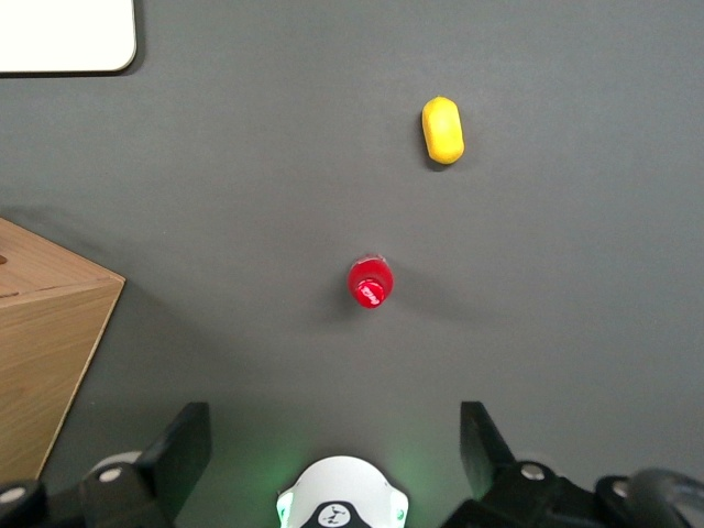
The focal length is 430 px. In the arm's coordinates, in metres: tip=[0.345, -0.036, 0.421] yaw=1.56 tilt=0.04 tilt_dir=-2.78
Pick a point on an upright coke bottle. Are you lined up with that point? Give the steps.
Upright coke bottle: at (370, 282)
Where the gripper would land: (352, 294)
Error right in the picture: about 0.017 m
Error up in the picture: about 0.012 m
Picture right, in the arm's axes = (cos(yaw), sin(yaw)) = (cos(1.56), sin(1.56)) = (0.011, 1.000)
Picture up, in the arm's axes = (-sin(yaw), cos(yaw)) = (-1.000, 0.011)
Move = error right * picture right + error up * picture up = 0.017 * (0.011, 1.000) + 0.012 * (-1.000, 0.011) = (-0.012, 0.017) m
New position = tip + move = (0.345, -0.036) + (-0.012, 0.017) = (0.333, -0.019) m
Distance to move = sqrt((-0.012)^2 + 0.017^2) = 0.021 m
Lined up (within 0.02 m)? 0.021 >= 0.02, so no
